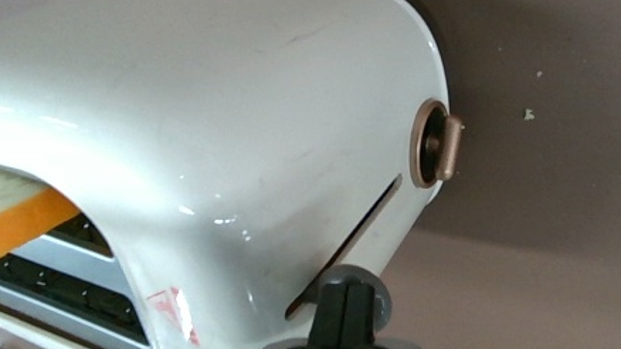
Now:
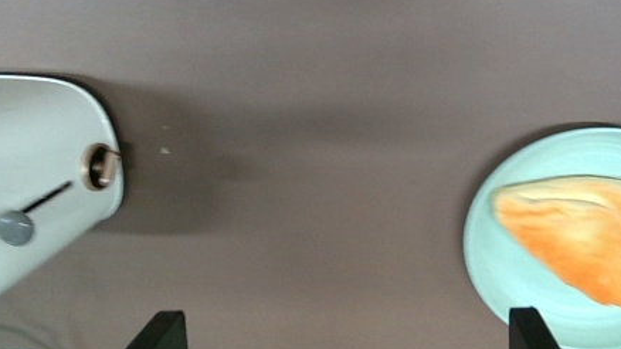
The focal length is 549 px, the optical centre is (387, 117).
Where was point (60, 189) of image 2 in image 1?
[384, 195]
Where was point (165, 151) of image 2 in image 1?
[531, 114]
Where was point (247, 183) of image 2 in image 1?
out of view
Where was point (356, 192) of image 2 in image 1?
out of view
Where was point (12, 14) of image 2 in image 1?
out of view
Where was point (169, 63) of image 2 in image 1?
out of view
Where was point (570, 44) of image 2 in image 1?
out of view
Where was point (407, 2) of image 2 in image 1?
out of view
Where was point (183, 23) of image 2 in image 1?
out of view
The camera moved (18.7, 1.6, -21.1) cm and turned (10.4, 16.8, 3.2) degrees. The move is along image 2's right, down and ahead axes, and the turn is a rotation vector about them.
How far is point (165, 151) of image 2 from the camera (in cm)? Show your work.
Match in image 1: (531, 114)
Lens distortion: small
Corrected for the turn = (531, 114) rotated by (-10.4, -16.8, -3.2) degrees = (370, 210)
Disparity in x = 370 - 165 = 205 px
Pixels from centre = 370 - 387 = -17 px
Depth = (focal length * move right - pixels from centre * move ahead) / disparity = (549 * 18.7 - (-17) * (-21.1)) / 205 = (10266.3 - 358.7) / 205 = 9907.6 / 205 = 48.3 cm
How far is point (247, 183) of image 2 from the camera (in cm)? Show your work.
Match in image 1: out of view, so can't triangulate
Estimated depth ~ 47.7 cm
